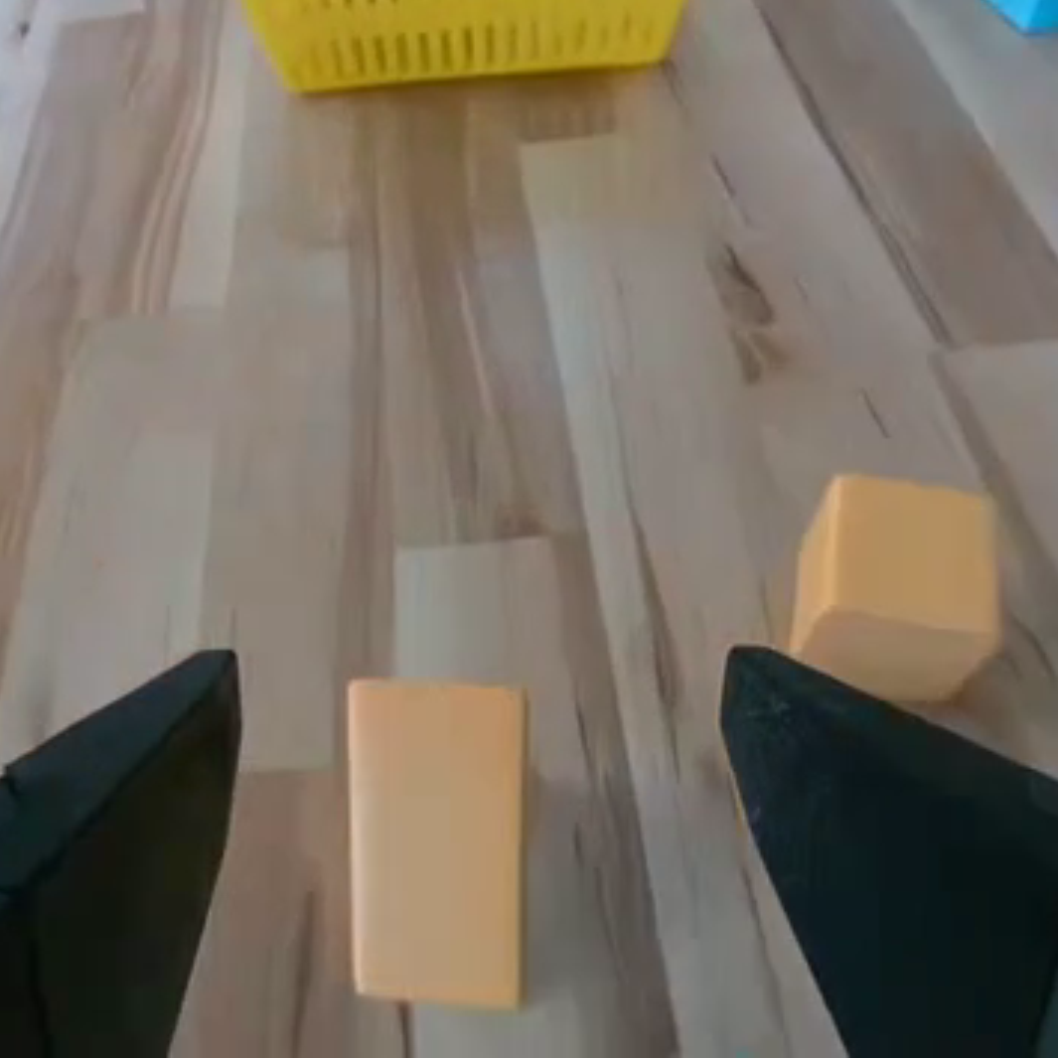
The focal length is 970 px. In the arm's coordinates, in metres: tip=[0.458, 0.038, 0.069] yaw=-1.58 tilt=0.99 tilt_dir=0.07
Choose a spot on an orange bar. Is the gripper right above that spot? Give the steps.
Orange bar: at (433, 838)
Where the gripper would land: (516, 849)
Offset right in the picture ≈ -0.013 m
Offset up in the picture ≈ 0.003 m
Picture right, in the arm's axes = (cos(yaw), sin(yaw)) = (cos(-1.58), sin(-1.58)) = (-0.009, -1.000)
Picture up, in the arm's axes = (-sin(yaw), cos(yaw)) = (1.000, -0.009)
Move = offset right × picture right + offset up × picture up = -0.013 × (-0.009, -1.000) + 0.003 × (1.000, -0.009) = (0.003, 0.013) m
New position = tip + move = (0.458, 0.038) + (0.003, 0.013) = (0.461, 0.051) m
Length of the move = √(0.003² + 0.013²) = 0.013 m
Lined up (within 0.02 m)? 0.013 < 0.02, so yes
